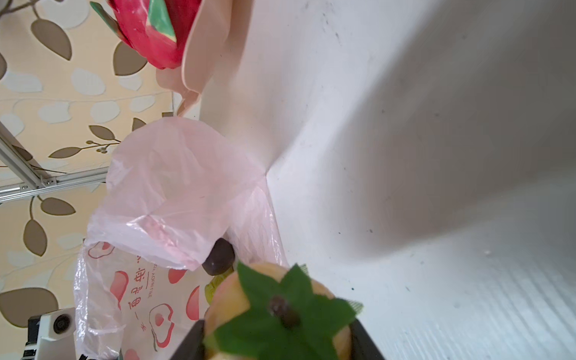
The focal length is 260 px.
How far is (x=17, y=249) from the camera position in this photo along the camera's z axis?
0.71 metres

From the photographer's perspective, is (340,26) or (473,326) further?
(340,26)

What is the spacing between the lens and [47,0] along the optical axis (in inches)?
17.53

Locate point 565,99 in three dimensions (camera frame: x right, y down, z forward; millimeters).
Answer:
(77, -21, 75)

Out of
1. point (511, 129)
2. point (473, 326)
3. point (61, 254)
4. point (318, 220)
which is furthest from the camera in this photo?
point (61, 254)

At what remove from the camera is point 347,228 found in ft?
0.56

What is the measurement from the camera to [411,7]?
0.10 m

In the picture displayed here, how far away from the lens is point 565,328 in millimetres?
86

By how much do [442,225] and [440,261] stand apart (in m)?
0.02

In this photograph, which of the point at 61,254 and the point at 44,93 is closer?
the point at 44,93

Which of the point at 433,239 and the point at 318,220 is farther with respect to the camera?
the point at 318,220

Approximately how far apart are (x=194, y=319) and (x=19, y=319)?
0.60 metres

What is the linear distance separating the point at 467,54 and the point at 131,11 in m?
0.25

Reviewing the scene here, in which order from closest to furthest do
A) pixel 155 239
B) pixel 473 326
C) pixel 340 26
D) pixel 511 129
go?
1. pixel 511 129
2. pixel 473 326
3. pixel 340 26
4. pixel 155 239

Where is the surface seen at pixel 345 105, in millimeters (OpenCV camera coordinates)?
(32, -39, 146)

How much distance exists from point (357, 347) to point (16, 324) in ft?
3.25

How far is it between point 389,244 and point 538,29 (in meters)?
0.10

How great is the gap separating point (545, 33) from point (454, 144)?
0.04 meters

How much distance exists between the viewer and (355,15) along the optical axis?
12.7 cm

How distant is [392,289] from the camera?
148 mm

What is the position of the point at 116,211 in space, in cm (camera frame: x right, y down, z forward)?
(-11.1, 1.9, 16.0)

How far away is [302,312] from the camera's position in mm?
80

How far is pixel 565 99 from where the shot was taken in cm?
7.5
